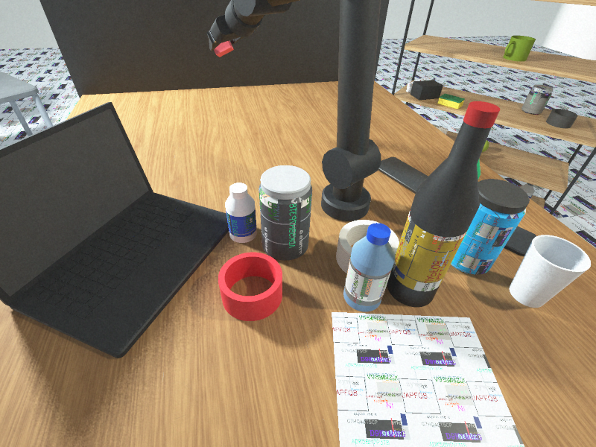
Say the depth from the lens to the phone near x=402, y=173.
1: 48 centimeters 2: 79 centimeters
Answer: 2: 79 centimeters
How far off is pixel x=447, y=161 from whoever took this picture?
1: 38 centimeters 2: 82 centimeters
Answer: 1: 38 centimeters
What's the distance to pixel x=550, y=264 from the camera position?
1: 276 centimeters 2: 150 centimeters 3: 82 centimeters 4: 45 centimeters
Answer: 4: 45 centimeters
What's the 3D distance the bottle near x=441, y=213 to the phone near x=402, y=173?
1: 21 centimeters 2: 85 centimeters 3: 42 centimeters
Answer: 3: 42 centimeters
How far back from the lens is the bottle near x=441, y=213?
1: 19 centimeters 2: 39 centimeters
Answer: 2: 39 centimeters
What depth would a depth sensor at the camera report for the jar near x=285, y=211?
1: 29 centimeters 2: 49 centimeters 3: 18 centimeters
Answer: 2: 49 centimeters
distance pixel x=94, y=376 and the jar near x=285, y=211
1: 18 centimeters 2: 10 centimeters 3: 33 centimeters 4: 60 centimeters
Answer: 3: 33 centimeters
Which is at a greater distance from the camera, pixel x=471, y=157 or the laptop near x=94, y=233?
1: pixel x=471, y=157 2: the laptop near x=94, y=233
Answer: 2: the laptop near x=94, y=233
